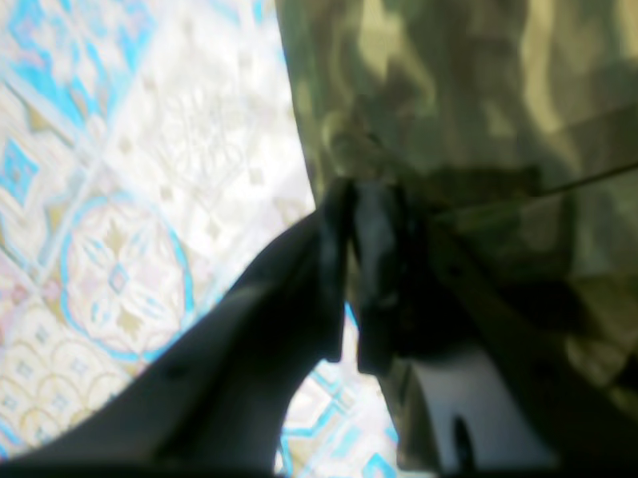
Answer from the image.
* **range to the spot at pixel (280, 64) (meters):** 0.182
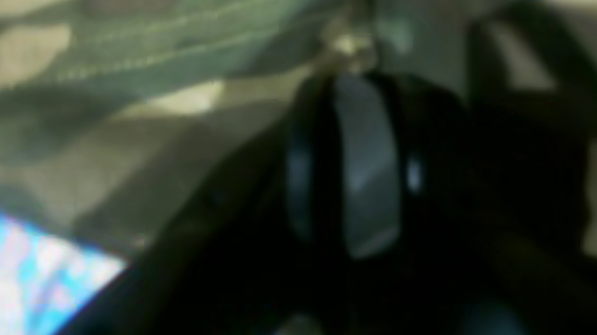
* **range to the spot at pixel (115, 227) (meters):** 0.132
